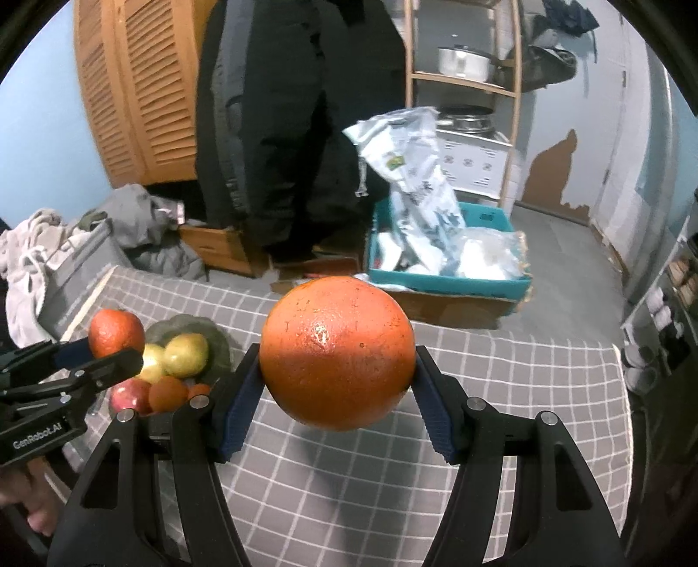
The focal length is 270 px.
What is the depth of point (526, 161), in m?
1.129
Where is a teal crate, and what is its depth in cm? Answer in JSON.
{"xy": [478, 215], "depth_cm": 63.1}
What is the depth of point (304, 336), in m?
0.091
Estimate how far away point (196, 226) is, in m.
0.935
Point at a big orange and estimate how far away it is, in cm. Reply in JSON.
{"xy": [338, 355], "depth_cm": 8.7}
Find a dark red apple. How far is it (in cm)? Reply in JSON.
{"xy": [131, 392], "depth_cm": 27.4}
